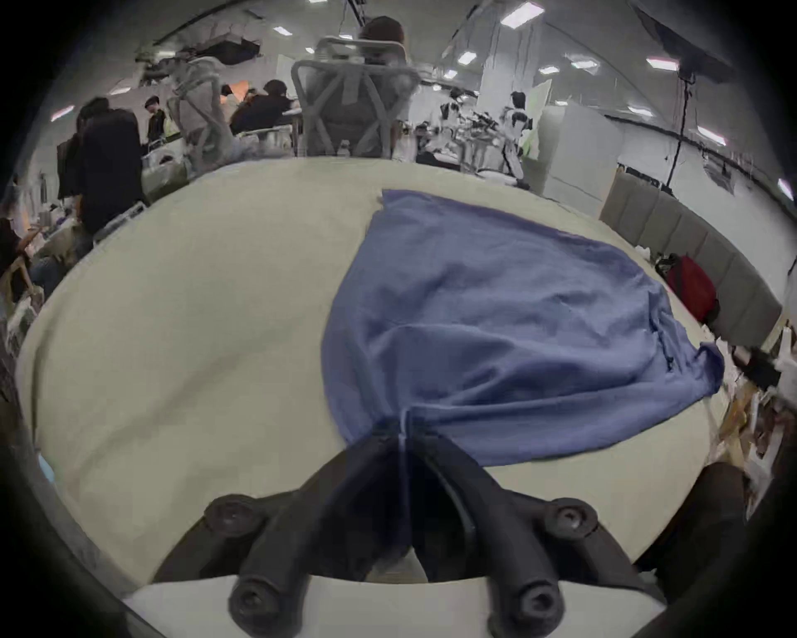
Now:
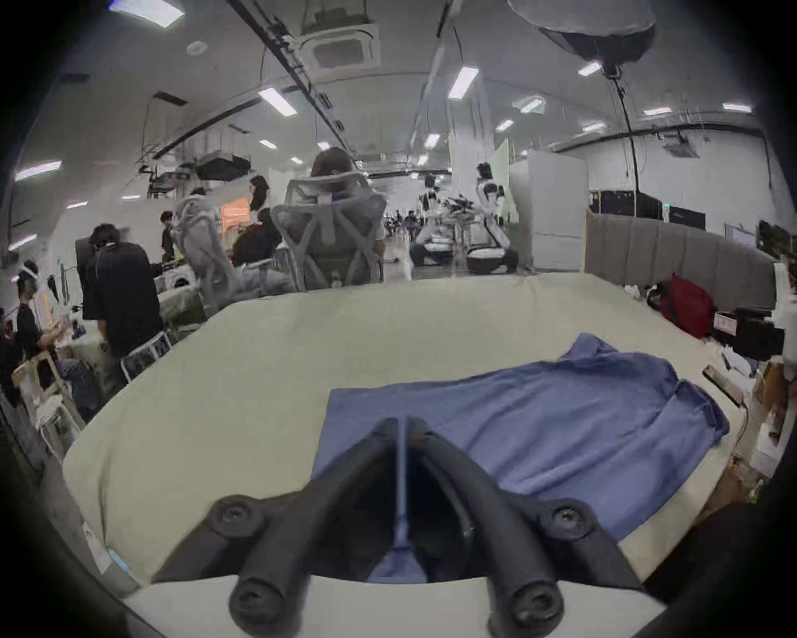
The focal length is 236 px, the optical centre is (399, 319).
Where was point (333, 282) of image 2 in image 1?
[340, 150]
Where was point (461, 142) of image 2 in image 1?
[498, 69]
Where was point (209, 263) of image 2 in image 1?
[205, 127]
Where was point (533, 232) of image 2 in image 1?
[549, 175]
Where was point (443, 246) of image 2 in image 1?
[453, 159]
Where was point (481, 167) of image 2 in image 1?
[515, 95]
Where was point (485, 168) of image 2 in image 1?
[519, 97]
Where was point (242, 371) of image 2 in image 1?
[231, 202]
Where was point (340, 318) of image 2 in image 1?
[352, 171]
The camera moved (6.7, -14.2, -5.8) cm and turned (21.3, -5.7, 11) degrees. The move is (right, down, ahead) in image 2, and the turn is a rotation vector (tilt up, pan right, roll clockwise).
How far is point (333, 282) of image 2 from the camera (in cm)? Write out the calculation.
In image 1: (340, 150)
Lens distortion: too large to triangulate
Estimated depth ≈ 113.5 cm
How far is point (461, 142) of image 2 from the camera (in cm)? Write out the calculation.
In image 1: (498, 69)
Lens distortion: too large to triangulate
Estimated depth ≈ 464.2 cm
